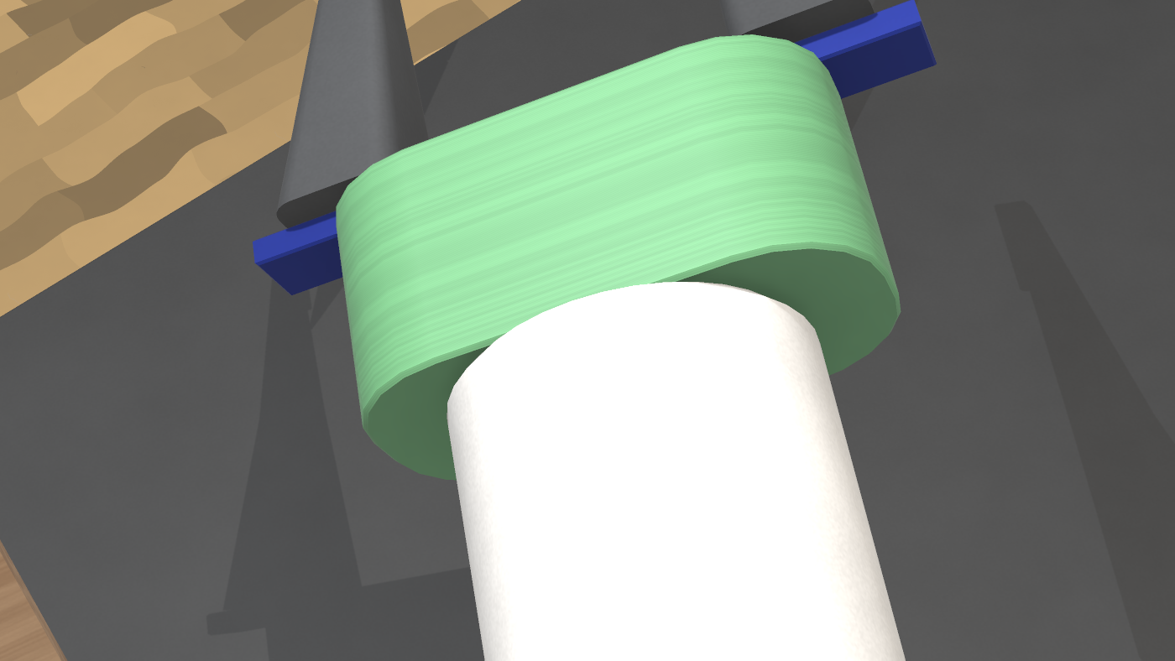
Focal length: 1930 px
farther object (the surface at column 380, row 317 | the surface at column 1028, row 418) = surface at column 1028, row 418
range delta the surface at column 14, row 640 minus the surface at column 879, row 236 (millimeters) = 116
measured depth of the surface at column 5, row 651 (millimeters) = 455
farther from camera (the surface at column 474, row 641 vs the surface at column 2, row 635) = surface at column 474, row 641
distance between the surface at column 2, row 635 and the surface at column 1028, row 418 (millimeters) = 305
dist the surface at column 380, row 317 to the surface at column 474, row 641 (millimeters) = 227
